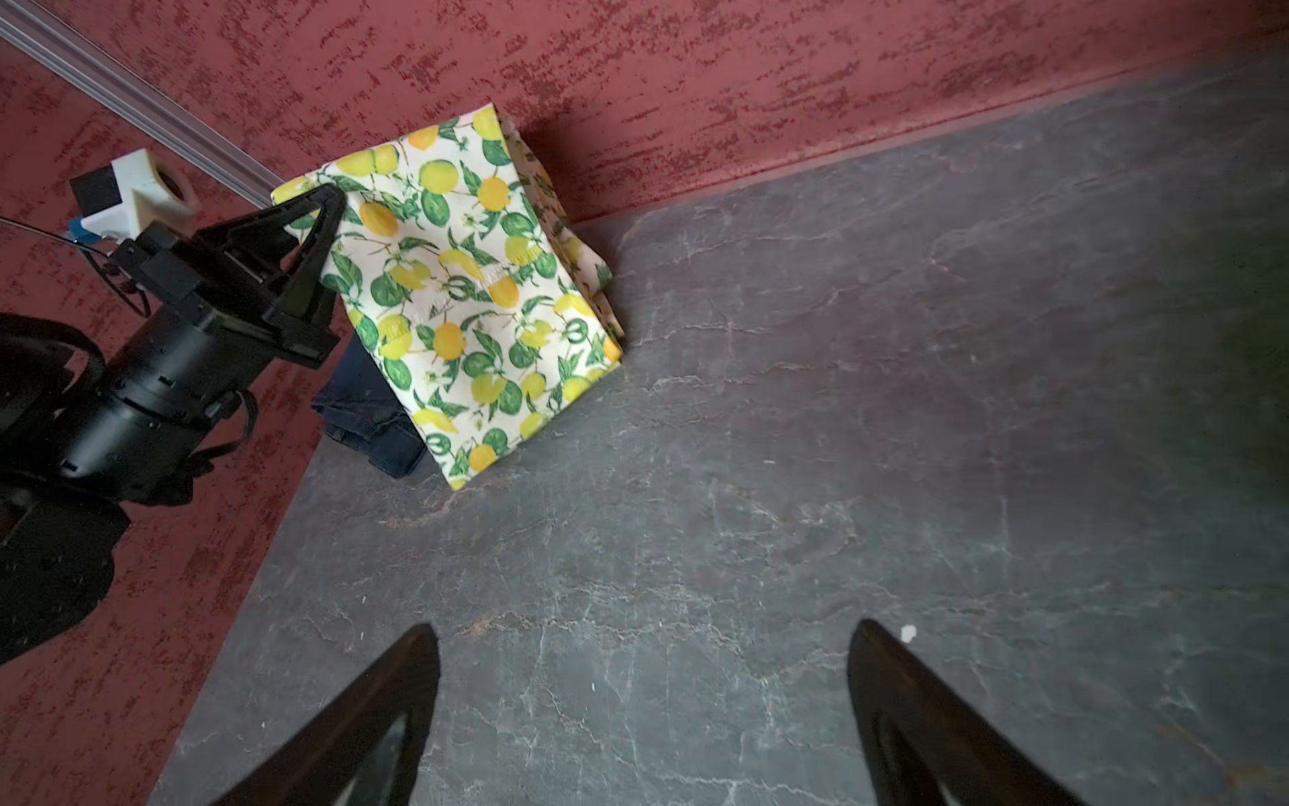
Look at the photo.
To fit around the lemon skirt, the fingers should spread 16.7 cm.
In this image, the depth of the lemon skirt is roughly 31.9 cm.
